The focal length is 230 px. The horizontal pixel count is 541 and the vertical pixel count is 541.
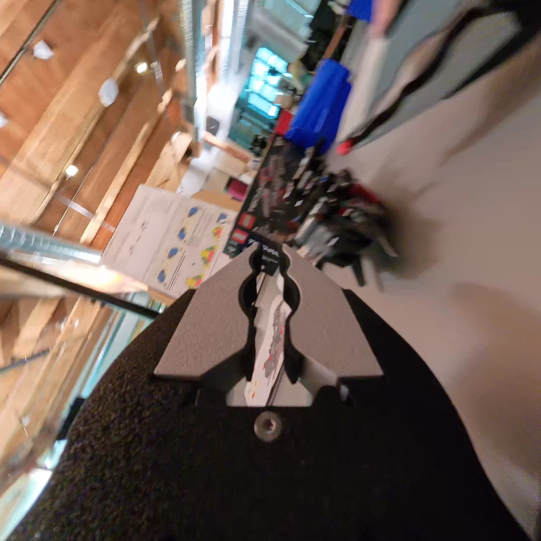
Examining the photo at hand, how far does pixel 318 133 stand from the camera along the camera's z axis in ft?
1.76

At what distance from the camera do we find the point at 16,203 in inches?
104.73

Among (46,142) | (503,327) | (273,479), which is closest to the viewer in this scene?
(273,479)

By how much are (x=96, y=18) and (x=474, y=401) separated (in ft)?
15.98

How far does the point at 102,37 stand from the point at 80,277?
3464mm

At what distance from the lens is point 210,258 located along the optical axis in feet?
2.03

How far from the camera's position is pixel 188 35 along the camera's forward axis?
3.59 meters

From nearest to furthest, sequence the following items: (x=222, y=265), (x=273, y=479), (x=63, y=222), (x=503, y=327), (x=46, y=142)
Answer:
(x=273, y=479)
(x=503, y=327)
(x=222, y=265)
(x=46, y=142)
(x=63, y=222)

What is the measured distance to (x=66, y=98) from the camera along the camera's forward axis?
284.3cm

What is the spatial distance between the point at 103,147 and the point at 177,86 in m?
2.27

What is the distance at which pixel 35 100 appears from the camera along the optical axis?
8.592ft

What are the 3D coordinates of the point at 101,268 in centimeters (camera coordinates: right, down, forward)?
(-350.1, -5.0, 470.4)

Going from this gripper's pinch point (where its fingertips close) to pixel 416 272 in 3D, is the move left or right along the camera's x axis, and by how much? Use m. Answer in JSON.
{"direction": "right", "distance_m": 0.111}

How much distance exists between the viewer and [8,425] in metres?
4.32

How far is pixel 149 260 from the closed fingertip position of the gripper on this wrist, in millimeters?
618

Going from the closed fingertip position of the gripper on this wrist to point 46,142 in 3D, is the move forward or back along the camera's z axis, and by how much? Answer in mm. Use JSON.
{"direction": "forward", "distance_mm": 2611}

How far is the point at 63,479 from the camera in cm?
4.5

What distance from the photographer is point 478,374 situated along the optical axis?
0.11 meters

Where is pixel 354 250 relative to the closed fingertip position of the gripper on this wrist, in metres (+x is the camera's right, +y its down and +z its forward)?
(0.066, -0.001, 0.025)

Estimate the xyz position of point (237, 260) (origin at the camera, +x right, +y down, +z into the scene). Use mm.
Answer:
(-17, -5, 116)

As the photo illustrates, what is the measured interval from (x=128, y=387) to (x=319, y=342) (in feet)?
0.18

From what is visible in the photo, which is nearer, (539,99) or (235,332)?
(235,332)

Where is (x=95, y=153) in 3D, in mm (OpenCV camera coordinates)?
(-3015, -2019, 3914)

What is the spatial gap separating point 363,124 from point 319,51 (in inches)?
143.26

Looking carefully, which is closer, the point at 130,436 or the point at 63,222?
the point at 130,436

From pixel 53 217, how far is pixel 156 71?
9.169ft

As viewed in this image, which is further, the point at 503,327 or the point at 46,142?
the point at 46,142
